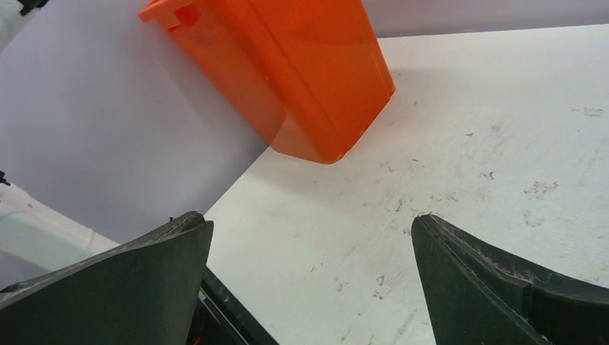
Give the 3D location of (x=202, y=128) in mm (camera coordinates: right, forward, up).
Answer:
(-223, 826, 97)

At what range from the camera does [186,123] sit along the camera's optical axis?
31.60 inches

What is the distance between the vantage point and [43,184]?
0.676m

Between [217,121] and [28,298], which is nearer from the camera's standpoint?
[28,298]

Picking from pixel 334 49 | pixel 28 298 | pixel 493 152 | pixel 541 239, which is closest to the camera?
pixel 28 298

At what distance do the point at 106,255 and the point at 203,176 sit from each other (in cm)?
77.9

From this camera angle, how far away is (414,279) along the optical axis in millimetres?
457

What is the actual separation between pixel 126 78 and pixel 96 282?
2.385 feet

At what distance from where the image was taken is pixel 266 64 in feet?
1.861

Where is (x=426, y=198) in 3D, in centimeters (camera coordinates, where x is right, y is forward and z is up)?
(17.8, 53.3, -3.8)

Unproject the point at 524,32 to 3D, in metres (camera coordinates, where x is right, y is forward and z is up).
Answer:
(0.411, 0.672, 0.262)

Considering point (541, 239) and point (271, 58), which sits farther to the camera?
point (271, 58)

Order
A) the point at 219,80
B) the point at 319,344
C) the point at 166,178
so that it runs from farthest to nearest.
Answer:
1. the point at 166,178
2. the point at 219,80
3. the point at 319,344

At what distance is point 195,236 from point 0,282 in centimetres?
72.6

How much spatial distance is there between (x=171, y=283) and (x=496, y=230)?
1.410 feet

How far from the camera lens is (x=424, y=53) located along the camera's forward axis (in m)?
0.808

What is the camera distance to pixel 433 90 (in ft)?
2.288

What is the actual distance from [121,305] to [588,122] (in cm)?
57.8

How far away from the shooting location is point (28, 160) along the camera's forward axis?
0.655 meters

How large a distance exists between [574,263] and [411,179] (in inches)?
9.78

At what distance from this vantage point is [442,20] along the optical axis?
810 millimetres

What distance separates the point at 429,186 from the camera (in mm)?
545
